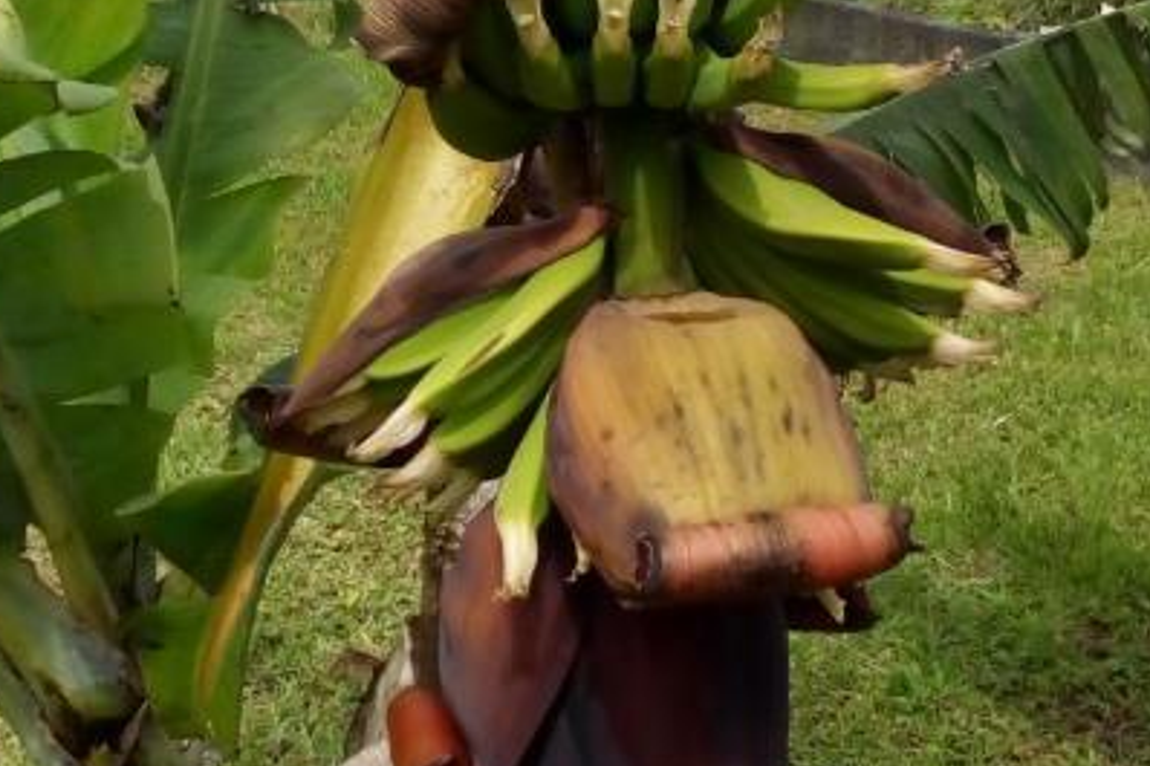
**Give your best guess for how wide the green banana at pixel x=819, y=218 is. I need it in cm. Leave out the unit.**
3.0

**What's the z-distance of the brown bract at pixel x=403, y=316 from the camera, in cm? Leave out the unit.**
120.7

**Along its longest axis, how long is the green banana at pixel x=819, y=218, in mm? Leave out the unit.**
143

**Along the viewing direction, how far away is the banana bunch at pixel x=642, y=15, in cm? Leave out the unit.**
123.6

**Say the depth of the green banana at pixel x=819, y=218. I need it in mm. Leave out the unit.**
1217

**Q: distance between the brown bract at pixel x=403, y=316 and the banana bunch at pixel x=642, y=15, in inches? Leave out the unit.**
7.3

